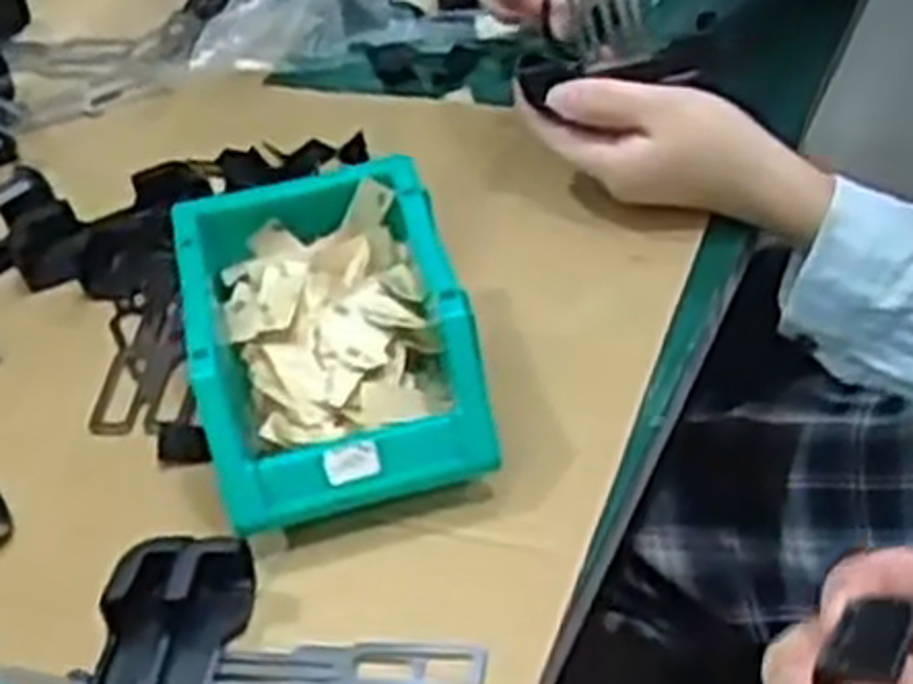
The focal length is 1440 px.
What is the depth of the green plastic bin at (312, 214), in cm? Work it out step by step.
Endpoints: (293, 180), (366, 506)
True size ≈ 14.0 cm
Size in the image = √((366 − 293)² + (506 − 180)²) = 334 px
Distance = focal length × true size ÷ size in the image = 1440 × 14.0 ÷ 334 = 60.4 cm
